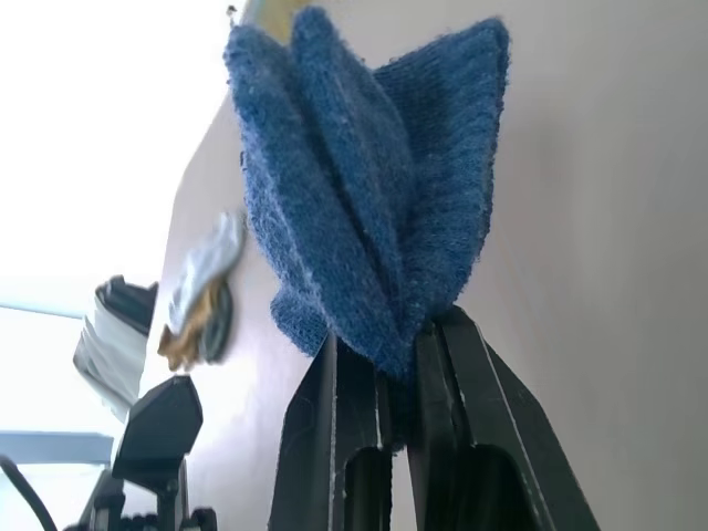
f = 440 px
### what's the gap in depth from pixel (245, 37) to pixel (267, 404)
228 mm

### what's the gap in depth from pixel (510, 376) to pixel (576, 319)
68 mm

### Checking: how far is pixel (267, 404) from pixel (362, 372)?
249 mm

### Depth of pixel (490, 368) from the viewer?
66 mm

